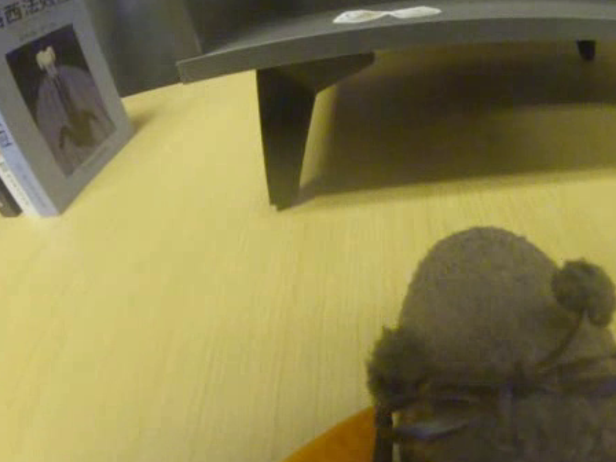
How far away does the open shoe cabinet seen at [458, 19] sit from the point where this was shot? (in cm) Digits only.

19.2

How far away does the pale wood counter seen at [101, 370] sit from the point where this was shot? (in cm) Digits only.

23.9

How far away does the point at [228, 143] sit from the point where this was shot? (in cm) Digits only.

42.8

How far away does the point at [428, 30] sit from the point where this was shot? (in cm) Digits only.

19.9

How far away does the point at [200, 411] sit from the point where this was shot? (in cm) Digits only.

20.6

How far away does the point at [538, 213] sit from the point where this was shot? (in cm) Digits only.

26.5

